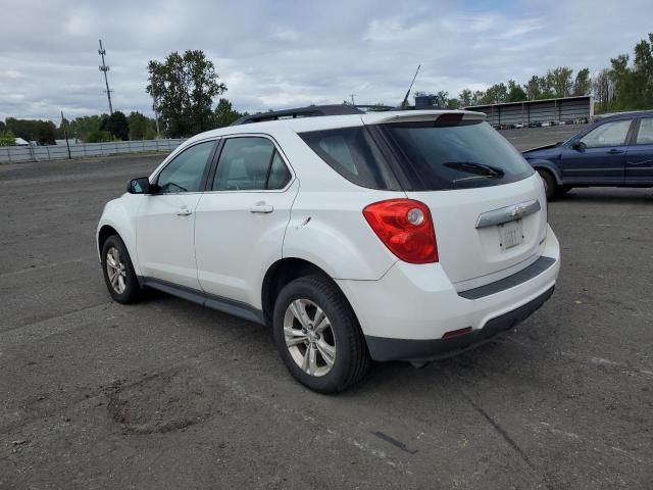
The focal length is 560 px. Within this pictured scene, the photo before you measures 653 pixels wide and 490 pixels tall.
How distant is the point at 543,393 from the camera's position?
342 cm

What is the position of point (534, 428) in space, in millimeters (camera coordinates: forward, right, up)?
(3039, 1127, -994)

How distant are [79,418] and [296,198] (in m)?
1.88

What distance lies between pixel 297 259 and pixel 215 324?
177 centimetres

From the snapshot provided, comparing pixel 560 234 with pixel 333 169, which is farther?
pixel 560 234

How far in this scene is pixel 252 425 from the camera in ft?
10.6

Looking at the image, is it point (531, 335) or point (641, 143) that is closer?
point (531, 335)

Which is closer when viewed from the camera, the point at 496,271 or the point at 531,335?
the point at 496,271

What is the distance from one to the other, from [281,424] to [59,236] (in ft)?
27.0

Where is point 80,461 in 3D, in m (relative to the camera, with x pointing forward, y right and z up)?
(2.94, -1.29, -1.14)

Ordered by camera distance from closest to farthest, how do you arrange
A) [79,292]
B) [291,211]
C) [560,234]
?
[291,211], [79,292], [560,234]

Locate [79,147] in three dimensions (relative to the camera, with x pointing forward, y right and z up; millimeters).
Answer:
(49594, -21914, 8630)

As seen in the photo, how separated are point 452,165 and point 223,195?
1698 millimetres

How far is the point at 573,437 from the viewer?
9.63 feet

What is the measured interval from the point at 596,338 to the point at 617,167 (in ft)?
22.1

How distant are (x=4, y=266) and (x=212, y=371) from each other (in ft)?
17.3

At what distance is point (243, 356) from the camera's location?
4215 millimetres

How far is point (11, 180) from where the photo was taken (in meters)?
24.9

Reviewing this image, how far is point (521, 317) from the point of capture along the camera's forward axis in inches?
135

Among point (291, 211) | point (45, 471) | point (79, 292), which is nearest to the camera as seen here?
point (45, 471)

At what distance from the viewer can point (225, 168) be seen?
425 cm

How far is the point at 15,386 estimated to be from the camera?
3.87m

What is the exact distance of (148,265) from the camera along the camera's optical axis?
198 inches
